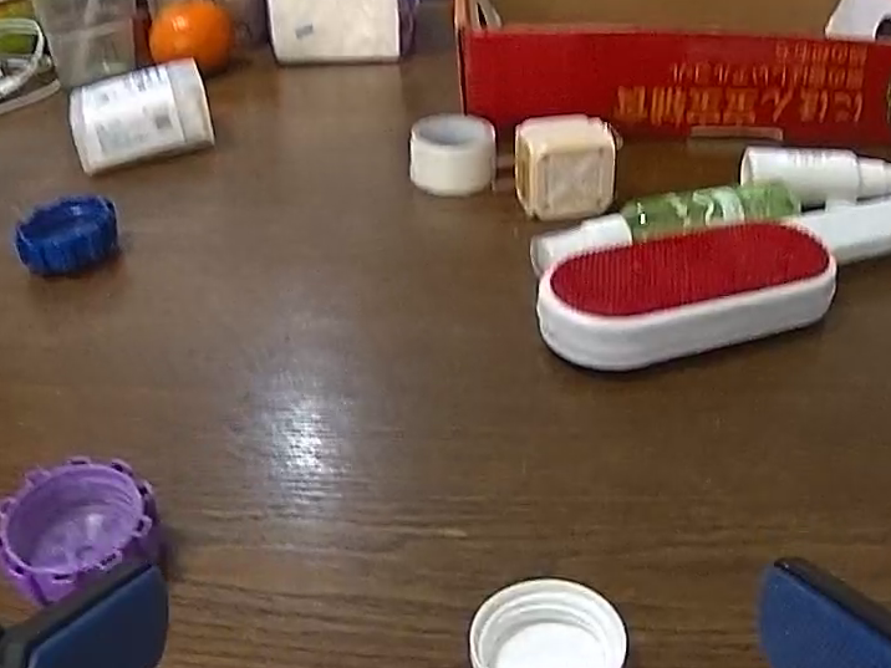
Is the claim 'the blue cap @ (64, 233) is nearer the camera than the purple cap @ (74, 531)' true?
no
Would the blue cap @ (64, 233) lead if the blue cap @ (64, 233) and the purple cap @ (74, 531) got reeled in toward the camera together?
no
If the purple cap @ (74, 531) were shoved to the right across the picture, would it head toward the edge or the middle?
the middle
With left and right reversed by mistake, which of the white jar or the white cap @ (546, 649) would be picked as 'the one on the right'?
the white jar
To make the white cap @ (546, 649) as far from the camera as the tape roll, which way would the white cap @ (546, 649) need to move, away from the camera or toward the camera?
away from the camera
